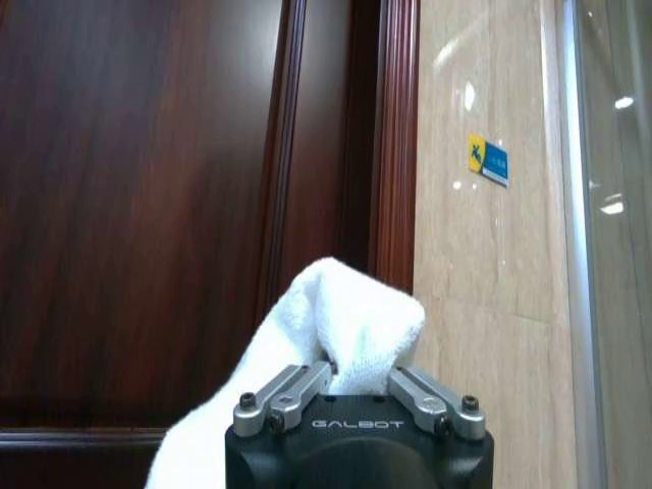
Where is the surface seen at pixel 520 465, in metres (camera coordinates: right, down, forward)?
(0.370, 0.316, 0.643)

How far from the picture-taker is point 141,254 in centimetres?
48.9

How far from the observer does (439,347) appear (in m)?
0.589

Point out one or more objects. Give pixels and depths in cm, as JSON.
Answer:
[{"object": "towel", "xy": [336, 326], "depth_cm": 18.2}]

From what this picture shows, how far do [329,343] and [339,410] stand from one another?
0.046m

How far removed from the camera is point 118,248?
1.563 ft

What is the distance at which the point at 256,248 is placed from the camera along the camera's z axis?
1.873 feet

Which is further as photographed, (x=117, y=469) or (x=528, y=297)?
(x=528, y=297)

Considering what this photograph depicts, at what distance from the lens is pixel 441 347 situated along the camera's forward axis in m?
0.591

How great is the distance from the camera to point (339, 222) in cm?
64.4

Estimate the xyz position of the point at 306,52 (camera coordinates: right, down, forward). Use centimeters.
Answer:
(-4.8, -29.1, 65.6)

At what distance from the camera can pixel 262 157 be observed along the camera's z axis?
0.593 meters

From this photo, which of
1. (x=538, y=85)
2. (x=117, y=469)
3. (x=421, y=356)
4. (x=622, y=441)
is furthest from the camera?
(x=538, y=85)

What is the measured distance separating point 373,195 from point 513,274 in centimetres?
36.1

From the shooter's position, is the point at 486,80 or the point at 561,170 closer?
the point at 486,80

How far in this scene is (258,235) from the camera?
0.576 meters

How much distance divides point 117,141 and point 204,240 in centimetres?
16.3

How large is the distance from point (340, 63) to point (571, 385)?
2.442ft
